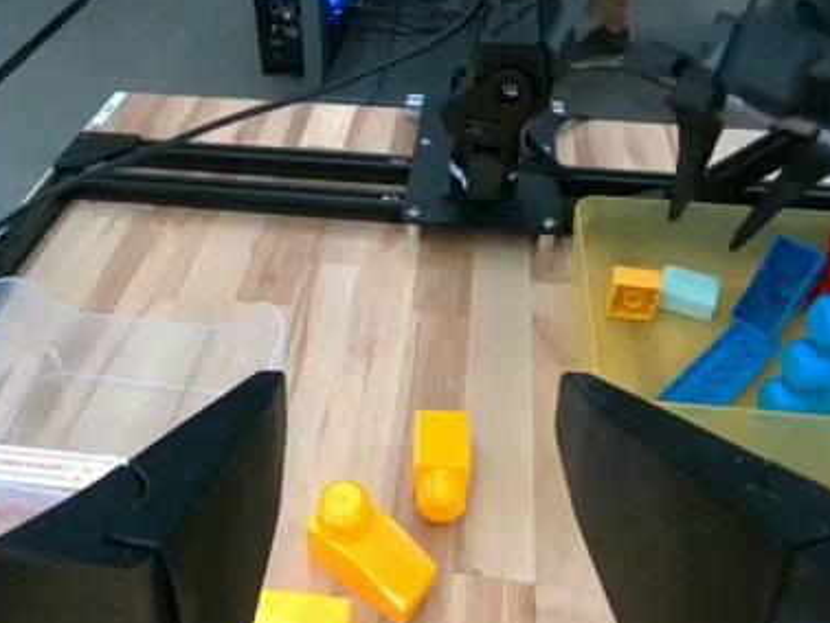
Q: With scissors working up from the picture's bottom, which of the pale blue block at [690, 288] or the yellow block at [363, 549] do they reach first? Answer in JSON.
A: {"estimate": "the yellow block"}
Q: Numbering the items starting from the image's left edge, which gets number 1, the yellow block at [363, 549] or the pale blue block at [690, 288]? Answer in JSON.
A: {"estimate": "the yellow block"}
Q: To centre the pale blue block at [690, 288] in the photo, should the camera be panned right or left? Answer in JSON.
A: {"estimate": "right"}
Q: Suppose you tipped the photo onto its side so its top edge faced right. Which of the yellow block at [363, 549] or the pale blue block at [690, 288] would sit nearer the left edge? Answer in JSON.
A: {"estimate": "the yellow block"}
